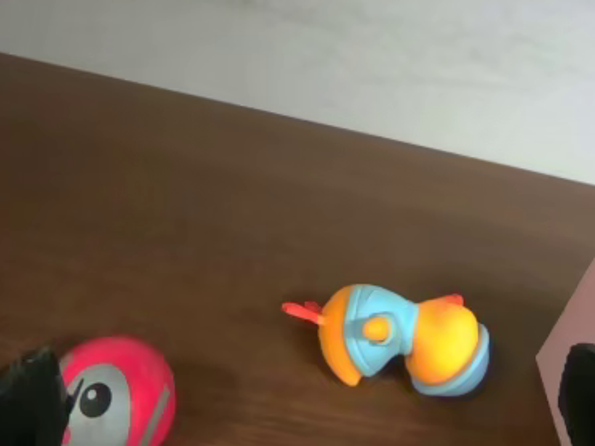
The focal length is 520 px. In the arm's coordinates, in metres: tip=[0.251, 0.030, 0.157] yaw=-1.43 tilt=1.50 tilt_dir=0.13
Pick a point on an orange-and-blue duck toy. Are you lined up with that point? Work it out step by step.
Orange-and-blue duck toy: pixel (376, 326)
Spot straight below the gripper: below the image
Offset right in the image ≈ 0.055 m
Offset up in the image ≈ 0.142 m
Image right, in the arm's axes = (cos(yaw), sin(yaw)) = (cos(-1.43), sin(-1.43)) = (0.140, -0.990)
Image up, in the arm's axes = (-sin(yaw), cos(yaw)) = (0.990, 0.140)
Move = offset right * image right + offset up * image up = 0.055 * (0.140, -0.990) + 0.142 * (0.990, 0.140) = (0.148, -0.035) m
New position = tip + move = (0.251, 0.030) + (0.148, -0.035) = (0.399, -0.005) m
Distance to move = sqrt(0.148^2 + (-0.035)^2) = 0.152 m
Lined up (within 0.02 m)? 0.152 >= 0.02, so no
